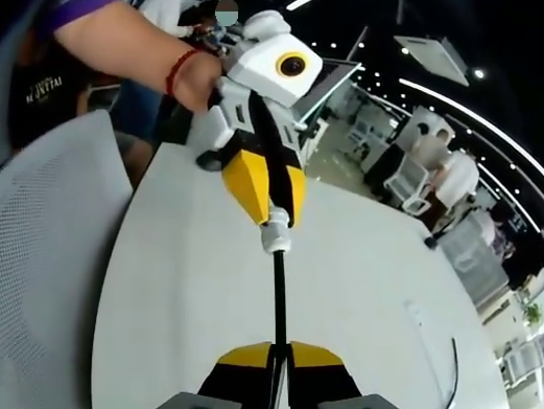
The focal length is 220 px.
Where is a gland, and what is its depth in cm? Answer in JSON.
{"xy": [276, 234], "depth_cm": 13.9}
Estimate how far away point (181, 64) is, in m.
0.172
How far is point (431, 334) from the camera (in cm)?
39.7
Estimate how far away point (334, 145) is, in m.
4.251
